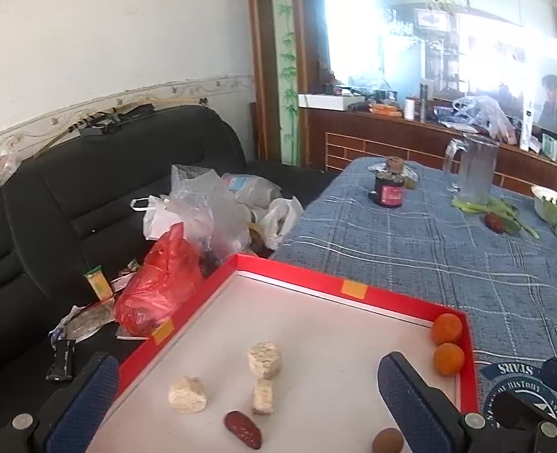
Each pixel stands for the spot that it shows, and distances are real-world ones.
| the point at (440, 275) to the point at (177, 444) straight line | 358 mm. |
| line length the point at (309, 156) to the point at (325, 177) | 189 mm. |
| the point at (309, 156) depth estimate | 1456 mm. |
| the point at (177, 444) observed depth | 164 mm. |
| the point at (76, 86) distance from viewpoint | 921 mm. |
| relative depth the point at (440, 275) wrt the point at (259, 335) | 101 mm. |
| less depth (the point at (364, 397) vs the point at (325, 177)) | The point at (364, 397). |
